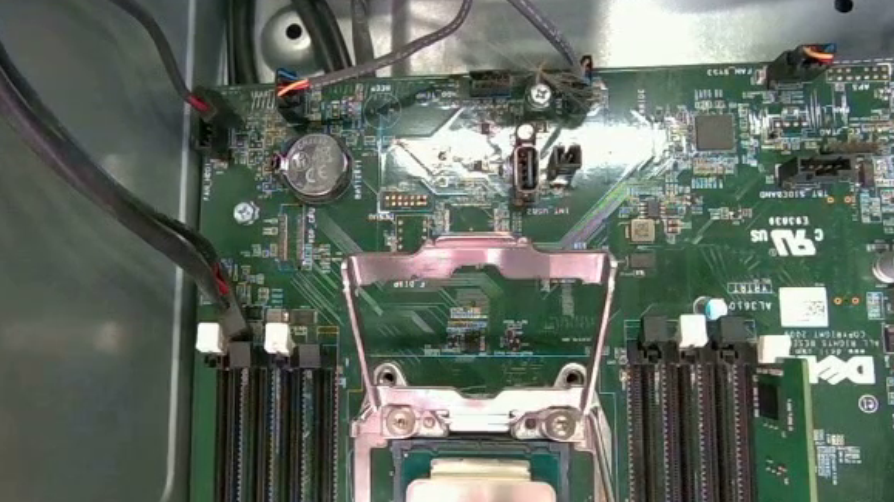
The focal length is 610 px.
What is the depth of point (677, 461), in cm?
17.2
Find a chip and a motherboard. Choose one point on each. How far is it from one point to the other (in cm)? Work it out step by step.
Chip: pixel (714, 127), depth: about 18.5 cm
Motherboard: pixel (590, 320), depth: about 18.2 cm
Difference in the image plane: about 7.0 cm
Depth difference = 18.5 - 18.2 = 0.3 cm
Total distance = sqrt(difference in the image plane^2 + depth difference^2) = sqrt(7.0^2 + 0.3^2) = 7.0 cm
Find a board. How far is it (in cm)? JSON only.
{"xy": [683, 192], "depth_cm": 18.4}
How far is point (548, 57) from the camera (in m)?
0.205
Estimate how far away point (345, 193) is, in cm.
19.5
